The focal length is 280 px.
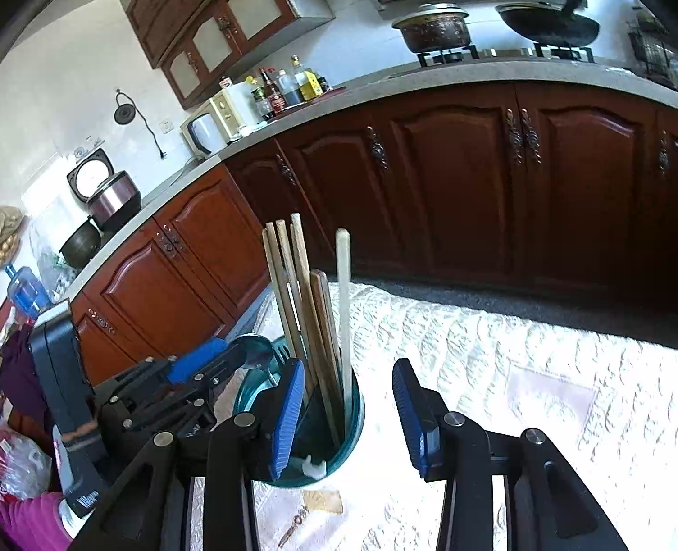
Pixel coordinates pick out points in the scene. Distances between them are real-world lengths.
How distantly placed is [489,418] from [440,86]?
702 mm

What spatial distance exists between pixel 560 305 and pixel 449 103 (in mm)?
756

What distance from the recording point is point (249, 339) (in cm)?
21.5

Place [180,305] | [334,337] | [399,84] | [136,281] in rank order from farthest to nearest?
[180,305], [136,281], [399,84], [334,337]

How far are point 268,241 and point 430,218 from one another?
2.496ft

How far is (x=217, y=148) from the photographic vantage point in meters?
1.211

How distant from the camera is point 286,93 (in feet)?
3.553

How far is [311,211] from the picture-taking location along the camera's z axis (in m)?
1.133

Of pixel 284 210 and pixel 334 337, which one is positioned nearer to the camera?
pixel 334 337

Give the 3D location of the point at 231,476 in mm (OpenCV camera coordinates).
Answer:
(-28, 50, 54)

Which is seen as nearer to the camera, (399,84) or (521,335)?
(521,335)

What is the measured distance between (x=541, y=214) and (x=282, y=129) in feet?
2.855

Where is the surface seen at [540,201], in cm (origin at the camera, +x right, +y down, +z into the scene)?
(54.5, -21.5, 59.9)

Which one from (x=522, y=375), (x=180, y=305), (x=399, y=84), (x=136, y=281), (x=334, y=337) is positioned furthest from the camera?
(x=180, y=305)

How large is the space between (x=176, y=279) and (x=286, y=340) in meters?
1.061

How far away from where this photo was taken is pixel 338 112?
746 mm

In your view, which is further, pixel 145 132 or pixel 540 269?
pixel 145 132

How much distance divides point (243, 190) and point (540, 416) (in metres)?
1.354

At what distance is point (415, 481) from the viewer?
211mm

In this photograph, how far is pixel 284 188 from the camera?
43.56 inches

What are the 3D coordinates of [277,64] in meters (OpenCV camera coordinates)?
(-0.346, -1.192, 1.212)

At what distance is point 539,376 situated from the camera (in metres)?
0.205

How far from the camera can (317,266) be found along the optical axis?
140.1cm
